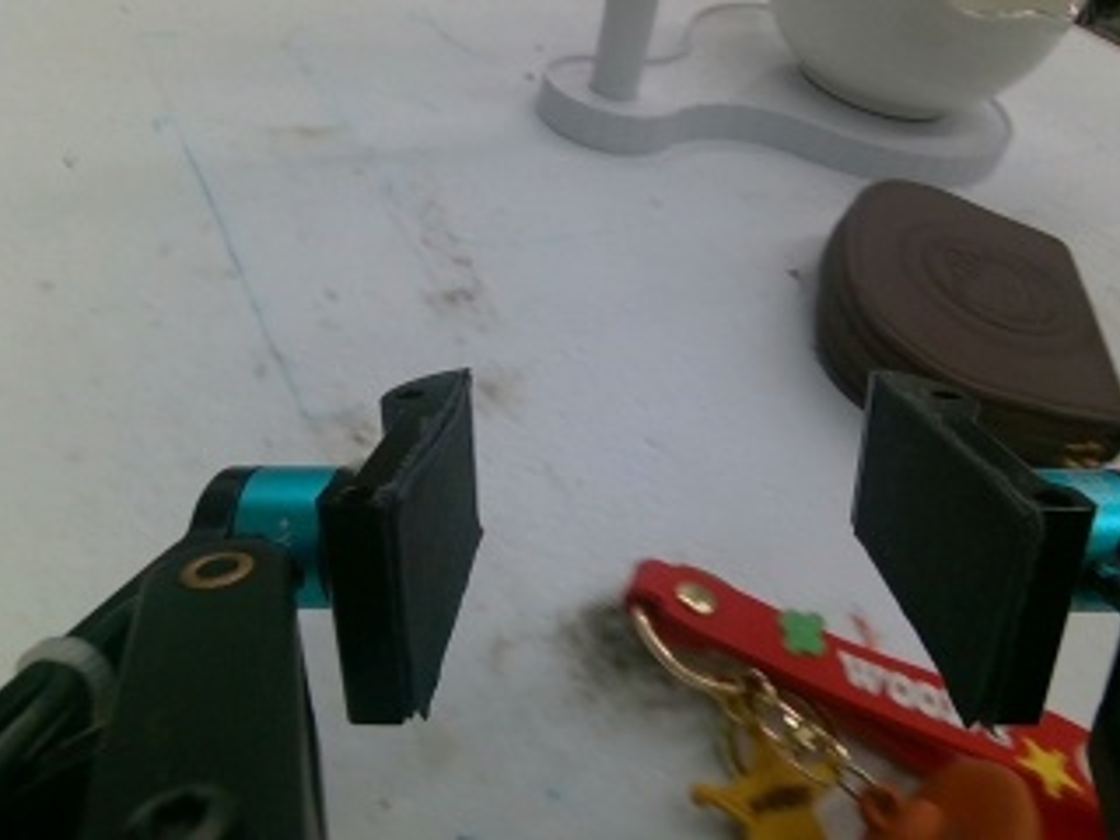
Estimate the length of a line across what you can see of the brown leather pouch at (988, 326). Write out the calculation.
Real span ≈ 8.8 cm
Edge pixels: (821, 270), (1116, 370)
Apparent span = sqrt((1116 - 821)^2 + (370 - 270)^2) = 311 px
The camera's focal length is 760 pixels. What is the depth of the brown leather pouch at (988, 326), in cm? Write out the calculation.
Distance from the camera = focal length * real span / apparent span = 760 * 8.8 / 311 = 21.5 cm
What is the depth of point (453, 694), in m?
0.141
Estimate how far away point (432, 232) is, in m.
0.239
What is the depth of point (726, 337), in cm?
23.3
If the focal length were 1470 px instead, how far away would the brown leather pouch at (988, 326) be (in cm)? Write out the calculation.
Distance from the camera = focal length * real span / apparent span = 1470 * 8.8 / 311 = 41.6 cm
